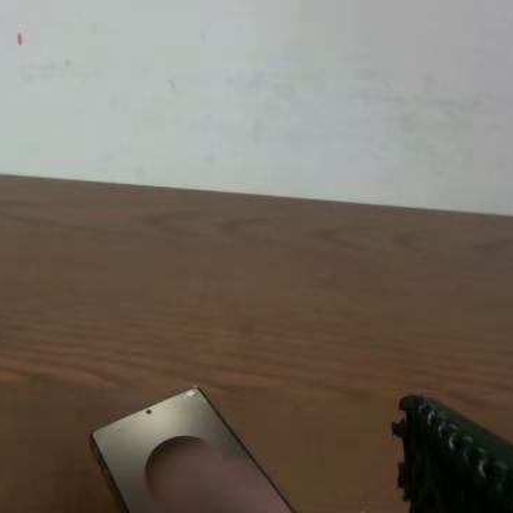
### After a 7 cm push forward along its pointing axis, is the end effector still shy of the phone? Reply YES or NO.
YES

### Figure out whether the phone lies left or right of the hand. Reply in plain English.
Left, that's it.

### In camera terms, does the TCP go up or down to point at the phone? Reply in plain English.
Go down.

